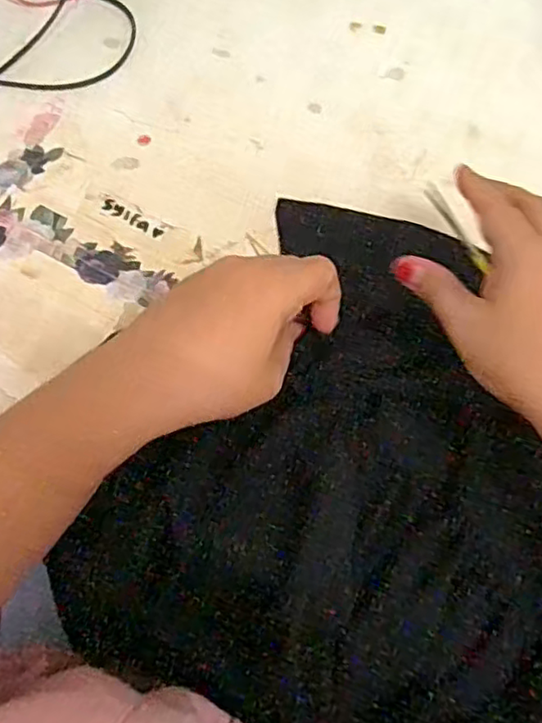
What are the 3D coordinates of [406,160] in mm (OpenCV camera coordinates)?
(91, -139, 448)

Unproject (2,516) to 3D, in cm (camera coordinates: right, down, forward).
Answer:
(-11.8, 6.7, 28.8)

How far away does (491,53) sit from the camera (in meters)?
0.49

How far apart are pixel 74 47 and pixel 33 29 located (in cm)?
3.4

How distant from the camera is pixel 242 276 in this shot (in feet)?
1.02

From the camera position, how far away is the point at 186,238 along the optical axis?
0.41 metres

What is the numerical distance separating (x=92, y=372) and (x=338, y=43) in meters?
0.34

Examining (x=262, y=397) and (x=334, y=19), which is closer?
(x=262, y=397)

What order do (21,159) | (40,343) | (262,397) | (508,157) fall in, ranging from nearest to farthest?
(262,397)
(40,343)
(21,159)
(508,157)

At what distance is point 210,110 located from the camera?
1.471ft

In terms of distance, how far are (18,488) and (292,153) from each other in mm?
280

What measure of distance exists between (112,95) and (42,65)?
5.7cm

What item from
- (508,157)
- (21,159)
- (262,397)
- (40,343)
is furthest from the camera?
(508,157)

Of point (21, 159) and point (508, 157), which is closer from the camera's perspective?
point (21, 159)

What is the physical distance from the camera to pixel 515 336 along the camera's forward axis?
0.989ft

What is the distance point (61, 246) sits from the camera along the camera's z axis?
0.40 metres

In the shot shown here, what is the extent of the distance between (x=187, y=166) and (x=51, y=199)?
9.3cm

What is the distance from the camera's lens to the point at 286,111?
1.494ft

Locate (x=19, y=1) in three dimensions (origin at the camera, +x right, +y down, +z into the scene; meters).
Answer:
(-0.190, -0.272, 0.454)

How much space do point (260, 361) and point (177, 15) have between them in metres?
0.32

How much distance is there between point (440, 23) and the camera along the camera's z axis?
49.9cm

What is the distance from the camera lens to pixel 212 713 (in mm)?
357

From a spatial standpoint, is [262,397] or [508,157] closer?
[262,397]
